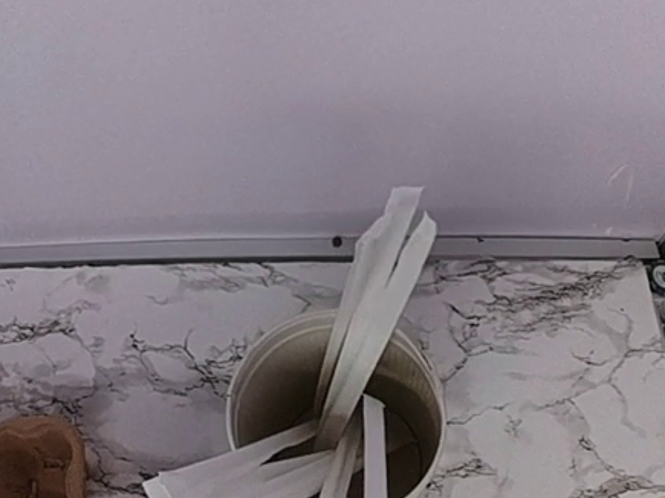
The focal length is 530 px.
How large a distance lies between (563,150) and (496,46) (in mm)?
116

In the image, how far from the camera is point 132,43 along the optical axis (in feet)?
1.033

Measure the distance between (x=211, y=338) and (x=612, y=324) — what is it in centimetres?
34.2

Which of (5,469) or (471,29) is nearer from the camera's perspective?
(471,29)

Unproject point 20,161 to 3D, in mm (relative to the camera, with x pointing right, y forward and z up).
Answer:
(-274, 406, 80)

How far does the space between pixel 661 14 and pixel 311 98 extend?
0.792ft

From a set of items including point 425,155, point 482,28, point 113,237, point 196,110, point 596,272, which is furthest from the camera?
point 113,237

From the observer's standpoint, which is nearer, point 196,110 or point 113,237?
point 196,110

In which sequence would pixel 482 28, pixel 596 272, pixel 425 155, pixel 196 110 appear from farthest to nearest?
pixel 596 272 → pixel 425 155 → pixel 196 110 → pixel 482 28

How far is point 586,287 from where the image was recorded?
0.428 metres

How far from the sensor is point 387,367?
0.277 meters

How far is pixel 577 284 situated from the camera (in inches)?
16.91

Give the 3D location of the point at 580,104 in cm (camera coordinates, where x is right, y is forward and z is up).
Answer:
(17.4, 33.9, 10.6)

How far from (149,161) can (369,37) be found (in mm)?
207

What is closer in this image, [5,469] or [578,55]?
[578,55]

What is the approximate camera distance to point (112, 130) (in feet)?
1.247

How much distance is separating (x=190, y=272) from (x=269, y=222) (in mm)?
85

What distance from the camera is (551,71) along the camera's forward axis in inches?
12.52

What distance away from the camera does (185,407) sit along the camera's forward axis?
1.298ft

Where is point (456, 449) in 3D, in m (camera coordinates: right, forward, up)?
(0.091, 0.362, -0.148)

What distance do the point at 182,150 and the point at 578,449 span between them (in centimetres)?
38.5

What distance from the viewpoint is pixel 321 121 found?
0.372 meters

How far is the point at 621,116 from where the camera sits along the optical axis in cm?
34.2
